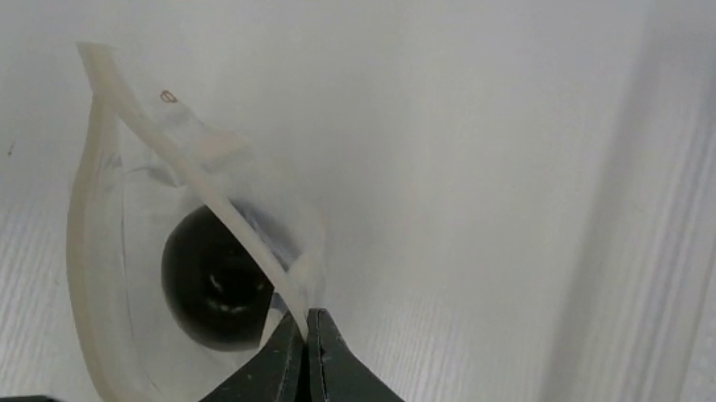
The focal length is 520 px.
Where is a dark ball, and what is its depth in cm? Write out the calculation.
Location: (216, 287)
Endpoints: (175, 318), (250, 257)
Span in the image = √((250 − 175)² + (318 − 257)²) = 97 px
True span ≈ 3.6 cm
Distance from the camera = focal length × true span ÷ span in the image = 520 × 3.6 ÷ 97 = 19.3 cm
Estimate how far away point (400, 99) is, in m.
0.28
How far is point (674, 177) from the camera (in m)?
0.29
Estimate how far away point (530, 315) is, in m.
0.28
